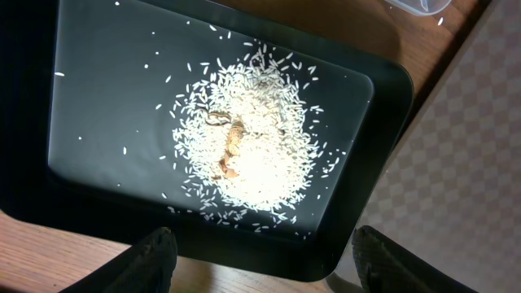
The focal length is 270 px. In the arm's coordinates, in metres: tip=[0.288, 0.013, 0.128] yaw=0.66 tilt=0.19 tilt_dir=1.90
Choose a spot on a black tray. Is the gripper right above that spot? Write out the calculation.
Black tray: pixel (63, 194)
Where the gripper would land: (251, 145)
Gap right in the picture ≈ -0.165 m
Gap up in the picture ≈ -0.046 m
Picture right, in the arm's axes = (cos(yaw), sin(yaw)) = (cos(0.66), sin(0.66)) = (0.790, 0.613)
Picture up, in the arm's axes = (-sin(yaw), cos(yaw)) = (-0.613, 0.790)
Move = gap right * picture right + gap up * picture up = -0.165 * (0.790, 0.613) + (-0.046) * (-0.613, 0.790) = (-0.102, -0.137) m
Target = tip + move = (0.288, 0.013) + (-0.102, -0.137) = (0.186, -0.124) m
Distance to move = sqrt((-0.102)^2 + (-0.137)^2) = 0.171 m
Lined up (within 0.02 m)? 0.171 >= 0.02, so no
